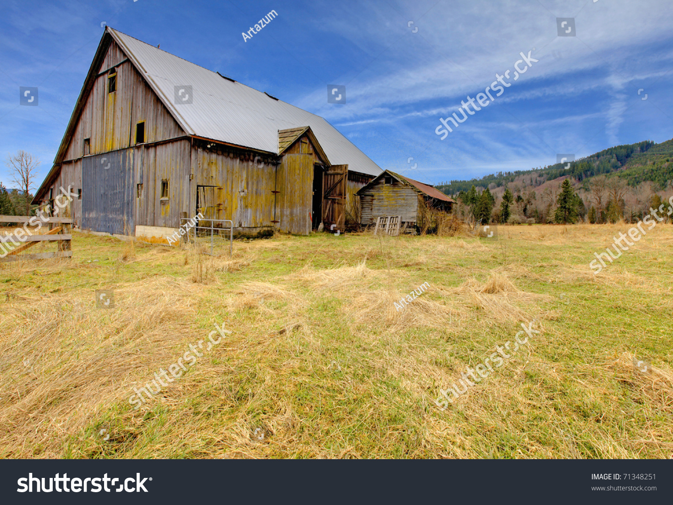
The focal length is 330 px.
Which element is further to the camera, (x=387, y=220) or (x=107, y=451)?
(x=387, y=220)

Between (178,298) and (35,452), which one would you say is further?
(178,298)

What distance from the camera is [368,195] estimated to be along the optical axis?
24485 millimetres

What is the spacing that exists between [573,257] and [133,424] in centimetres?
1351

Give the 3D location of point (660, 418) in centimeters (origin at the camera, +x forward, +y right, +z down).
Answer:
(249, 246, 127)

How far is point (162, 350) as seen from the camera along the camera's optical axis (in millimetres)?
3598

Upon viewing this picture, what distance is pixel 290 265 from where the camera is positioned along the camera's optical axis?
9.43m

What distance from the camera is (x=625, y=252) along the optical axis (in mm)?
12797

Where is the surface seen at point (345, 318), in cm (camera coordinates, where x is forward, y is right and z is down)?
(477, 13, 95)

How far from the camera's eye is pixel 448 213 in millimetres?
24188

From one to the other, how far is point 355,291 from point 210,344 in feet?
9.82

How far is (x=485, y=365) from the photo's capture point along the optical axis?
3.37 m

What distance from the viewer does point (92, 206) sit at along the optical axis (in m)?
18.8

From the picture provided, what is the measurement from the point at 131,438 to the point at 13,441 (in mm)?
767

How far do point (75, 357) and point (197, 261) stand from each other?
12.5 feet

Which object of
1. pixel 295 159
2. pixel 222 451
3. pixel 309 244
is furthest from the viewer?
pixel 295 159

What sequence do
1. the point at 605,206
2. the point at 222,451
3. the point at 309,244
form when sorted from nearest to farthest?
the point at 222,451 < the point at 309,244 < the point at 605,206

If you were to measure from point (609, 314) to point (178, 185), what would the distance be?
15282 millimetres

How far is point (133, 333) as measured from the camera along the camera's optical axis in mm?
3961

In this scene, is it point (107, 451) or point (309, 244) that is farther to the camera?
point (309, 244)

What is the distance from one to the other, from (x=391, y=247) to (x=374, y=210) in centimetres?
1034

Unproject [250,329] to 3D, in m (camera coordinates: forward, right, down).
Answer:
(4.24, -1.12, 1.00)

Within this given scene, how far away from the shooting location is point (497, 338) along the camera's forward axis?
4086 mm
